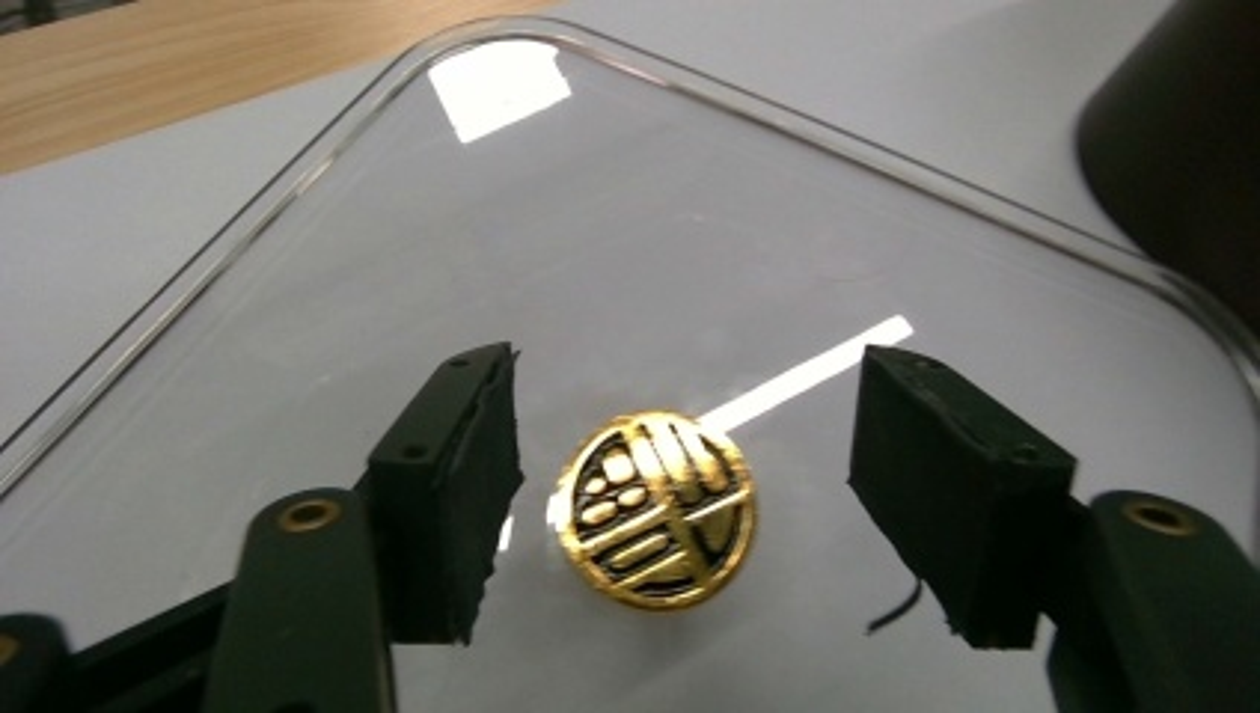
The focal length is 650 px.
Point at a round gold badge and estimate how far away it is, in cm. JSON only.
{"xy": [658, 509], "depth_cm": 13.8}
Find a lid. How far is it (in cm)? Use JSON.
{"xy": [595, 224], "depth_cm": 17.5}
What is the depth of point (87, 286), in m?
0.16
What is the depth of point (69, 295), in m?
0.16
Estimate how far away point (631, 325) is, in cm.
16.3
